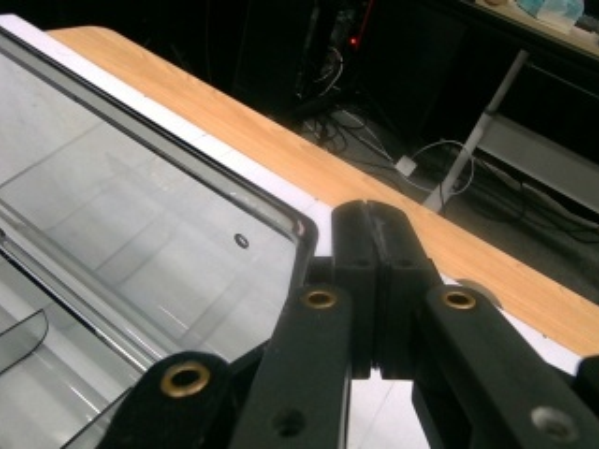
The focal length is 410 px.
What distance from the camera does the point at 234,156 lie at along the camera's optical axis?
35.7 centimetres

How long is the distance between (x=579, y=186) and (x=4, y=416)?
5.249 ft

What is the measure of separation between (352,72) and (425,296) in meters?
1.958

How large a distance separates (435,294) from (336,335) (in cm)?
2.1

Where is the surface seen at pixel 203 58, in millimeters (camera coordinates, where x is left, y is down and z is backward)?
(319, -554, -1386)

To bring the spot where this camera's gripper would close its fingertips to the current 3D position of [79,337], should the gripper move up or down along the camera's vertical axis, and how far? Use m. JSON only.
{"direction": "down", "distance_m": 0.048}

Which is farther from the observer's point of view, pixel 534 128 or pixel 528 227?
pixel 528 227

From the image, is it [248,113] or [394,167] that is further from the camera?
[394,167]

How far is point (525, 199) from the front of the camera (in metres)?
1.732

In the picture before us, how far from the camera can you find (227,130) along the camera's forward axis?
0.422 metres

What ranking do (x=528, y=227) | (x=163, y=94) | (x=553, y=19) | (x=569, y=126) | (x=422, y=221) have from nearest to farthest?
(x=422, y=221) → (x=163, y=94) → (x=553, y=19) → (x=569, y=126) → (x=528, y=227)

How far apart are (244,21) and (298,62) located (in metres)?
0.271

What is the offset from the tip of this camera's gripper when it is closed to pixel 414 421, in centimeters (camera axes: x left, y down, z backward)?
(-4.4, 9.8, -10.3)

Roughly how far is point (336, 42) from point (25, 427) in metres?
1.832

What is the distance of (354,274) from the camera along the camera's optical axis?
8.2 centimetres

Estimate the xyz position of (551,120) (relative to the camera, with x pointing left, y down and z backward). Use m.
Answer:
(-0.843, -0.348, -1.291)

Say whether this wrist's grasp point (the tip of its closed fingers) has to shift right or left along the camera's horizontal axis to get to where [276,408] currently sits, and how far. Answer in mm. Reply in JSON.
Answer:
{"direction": "left", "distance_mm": 21}

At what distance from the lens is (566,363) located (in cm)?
26.3

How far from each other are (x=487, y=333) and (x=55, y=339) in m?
0.212

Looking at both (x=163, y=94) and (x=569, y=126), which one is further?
(x=569, y=126)

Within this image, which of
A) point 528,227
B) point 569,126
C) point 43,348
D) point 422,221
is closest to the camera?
point 43,348

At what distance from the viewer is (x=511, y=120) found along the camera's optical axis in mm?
1362

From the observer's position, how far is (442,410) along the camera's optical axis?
6.6 centimetres

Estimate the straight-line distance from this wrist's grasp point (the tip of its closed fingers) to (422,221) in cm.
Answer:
28.3

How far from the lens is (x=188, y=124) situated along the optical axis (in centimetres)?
37.9

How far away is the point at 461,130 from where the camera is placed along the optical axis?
4.850 ft

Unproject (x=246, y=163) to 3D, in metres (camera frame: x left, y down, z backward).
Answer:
(0.045, -0.052, -0.354)
